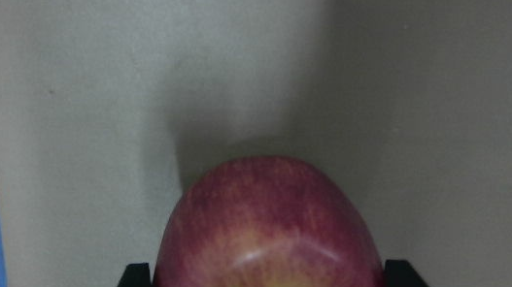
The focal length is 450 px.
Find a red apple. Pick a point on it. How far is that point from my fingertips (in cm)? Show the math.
Where the fingertips would meet: at (264, 277), depth: about 16.0 cm
Red apple: at (269, 262), depth: about 13.1 cm
Forward = object depth - fingertip depth = 13.1 - 16.0 = -2.9 cm
Right of the fingertips: about -0.1 cm
Down from the fingertips: about -1.5 cm
Total distance = sqrt(forward^2 + right^2 + down^2) = sqrt((-2.9)^2 + (-0.1)^2 + (-1.5)^2) = 3.3 cm
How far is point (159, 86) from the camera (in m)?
0.18
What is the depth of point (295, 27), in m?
0.17
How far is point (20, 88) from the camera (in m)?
0.18
